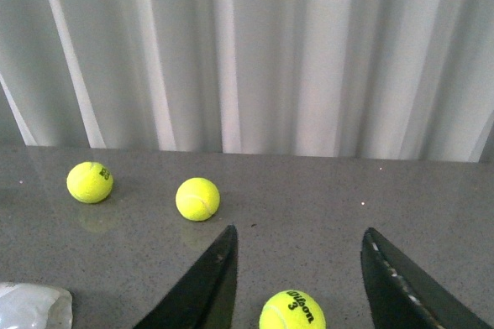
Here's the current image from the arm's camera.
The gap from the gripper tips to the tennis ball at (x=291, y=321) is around 0.254 m.
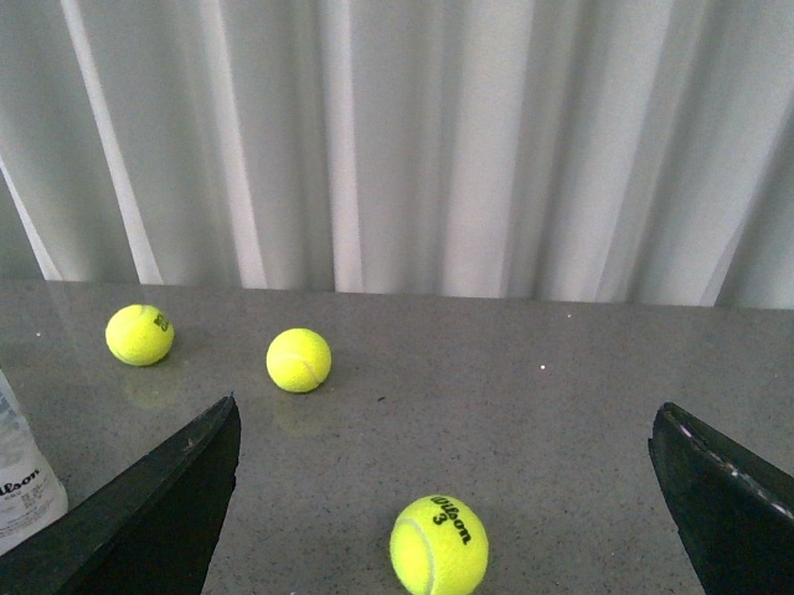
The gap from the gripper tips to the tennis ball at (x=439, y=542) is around 0.252 m.
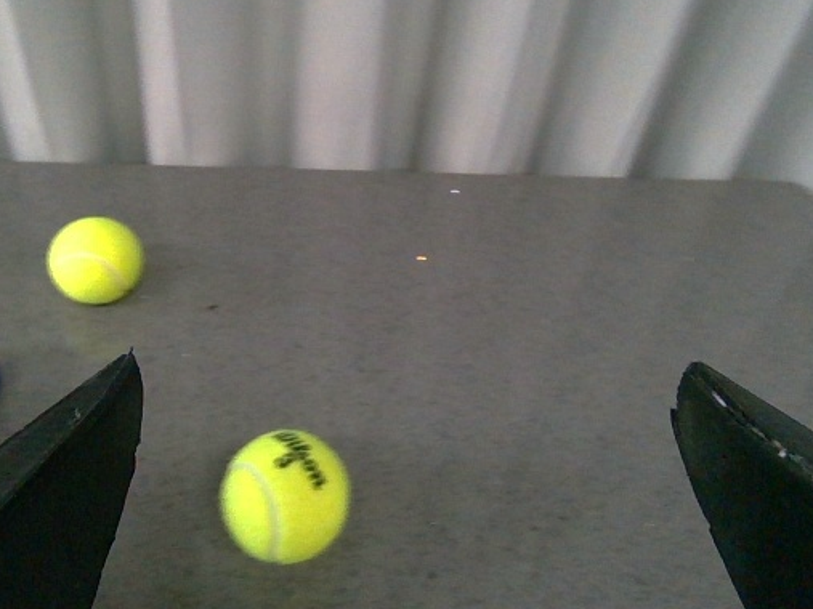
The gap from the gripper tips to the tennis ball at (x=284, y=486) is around 0.247 m.
